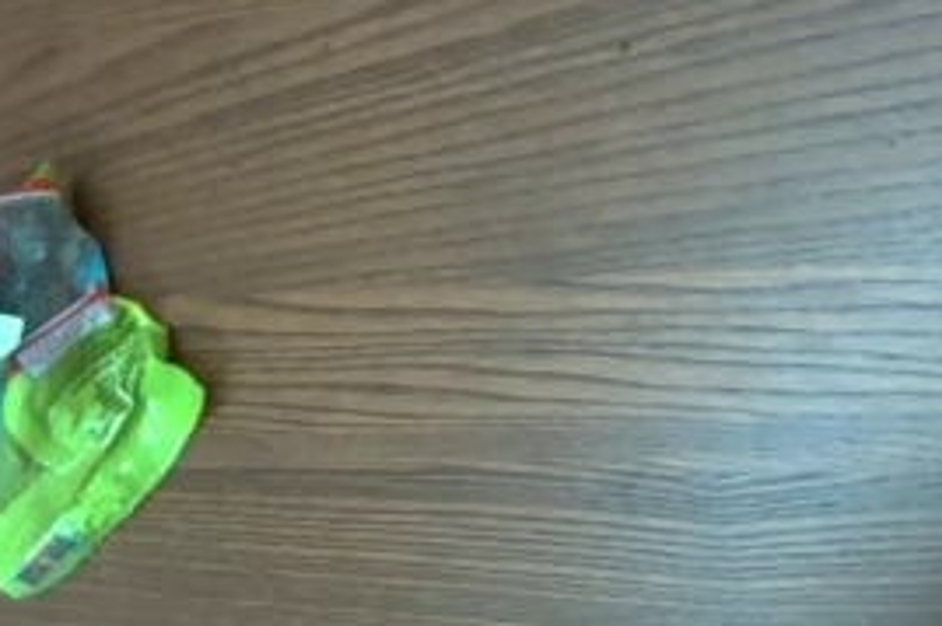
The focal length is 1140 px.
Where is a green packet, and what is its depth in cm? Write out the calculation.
Position in the image: (99, 403)
Endpoints: (7, 383), (133, 509)
Size in the image = √((133 - 7)² + (509 - 383)²) = 178 px
Actual size ≈ 7.3 cm
Distance from the camera = focal length × actual size / size in the image = 1140 × 7.3 / 178 = 46.8 cm
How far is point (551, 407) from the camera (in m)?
0.433
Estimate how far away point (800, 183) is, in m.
0.405
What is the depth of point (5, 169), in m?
0.525
